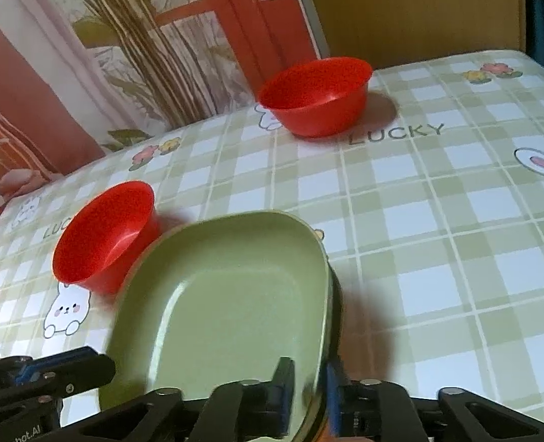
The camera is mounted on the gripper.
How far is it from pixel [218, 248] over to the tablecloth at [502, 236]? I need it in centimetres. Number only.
18.5
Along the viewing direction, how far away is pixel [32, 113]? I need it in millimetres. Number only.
525
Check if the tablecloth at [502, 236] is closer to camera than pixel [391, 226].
yes
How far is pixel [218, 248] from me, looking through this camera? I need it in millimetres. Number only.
208
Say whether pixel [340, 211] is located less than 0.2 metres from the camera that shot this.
no
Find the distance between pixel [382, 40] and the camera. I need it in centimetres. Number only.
46.6
